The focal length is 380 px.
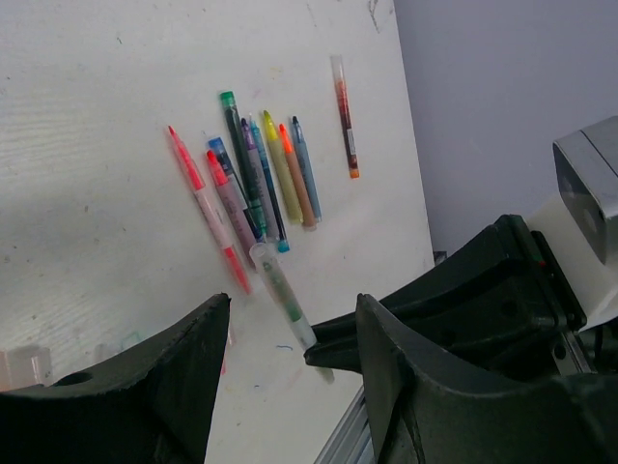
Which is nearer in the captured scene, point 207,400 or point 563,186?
point 207,400

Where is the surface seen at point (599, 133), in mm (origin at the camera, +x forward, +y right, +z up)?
(135, 103, 37)

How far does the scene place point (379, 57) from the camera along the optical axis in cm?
53.5

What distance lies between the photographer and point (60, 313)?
0.636ft

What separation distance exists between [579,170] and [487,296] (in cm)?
6.4

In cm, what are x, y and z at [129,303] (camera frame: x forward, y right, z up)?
(22.5, -11.2, -4.1)

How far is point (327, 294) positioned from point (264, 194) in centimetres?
14.7

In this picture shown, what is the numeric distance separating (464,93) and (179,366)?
26.03 inches

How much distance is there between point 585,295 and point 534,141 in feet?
1.765

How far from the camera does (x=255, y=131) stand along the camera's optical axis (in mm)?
309

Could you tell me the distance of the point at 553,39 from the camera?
538 millimetres

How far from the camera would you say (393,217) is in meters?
0.561

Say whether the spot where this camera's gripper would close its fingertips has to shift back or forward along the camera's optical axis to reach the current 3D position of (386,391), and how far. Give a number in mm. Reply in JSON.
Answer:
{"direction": "back", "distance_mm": 57}

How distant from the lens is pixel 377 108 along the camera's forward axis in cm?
52.2

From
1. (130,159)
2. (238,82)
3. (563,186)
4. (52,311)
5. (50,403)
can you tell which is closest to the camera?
(50,403)

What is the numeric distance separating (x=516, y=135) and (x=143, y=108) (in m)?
0.583

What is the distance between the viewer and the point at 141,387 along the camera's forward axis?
0.068 m

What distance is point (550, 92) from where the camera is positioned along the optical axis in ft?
1.855

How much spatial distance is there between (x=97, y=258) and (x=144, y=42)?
0.455 ft

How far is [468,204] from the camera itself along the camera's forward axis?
695 mm

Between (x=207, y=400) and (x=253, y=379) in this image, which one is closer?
(x=207, y=400)

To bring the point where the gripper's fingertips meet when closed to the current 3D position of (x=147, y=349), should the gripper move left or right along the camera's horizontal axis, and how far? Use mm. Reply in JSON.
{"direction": "left", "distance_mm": 32}

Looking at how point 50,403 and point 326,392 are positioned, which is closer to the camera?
point 50,403

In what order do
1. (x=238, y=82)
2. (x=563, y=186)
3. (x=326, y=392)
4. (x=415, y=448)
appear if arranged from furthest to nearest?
(x=326, y=392)
(x=238, y=82)
(x=563, y=186)
(x=415, y=448)

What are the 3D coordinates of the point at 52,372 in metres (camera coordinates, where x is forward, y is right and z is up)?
(0.190, -0.134, -0.070)

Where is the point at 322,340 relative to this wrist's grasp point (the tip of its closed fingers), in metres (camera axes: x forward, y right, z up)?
(0.063, 0.012, -0.035)

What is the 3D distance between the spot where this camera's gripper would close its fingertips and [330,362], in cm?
7.6
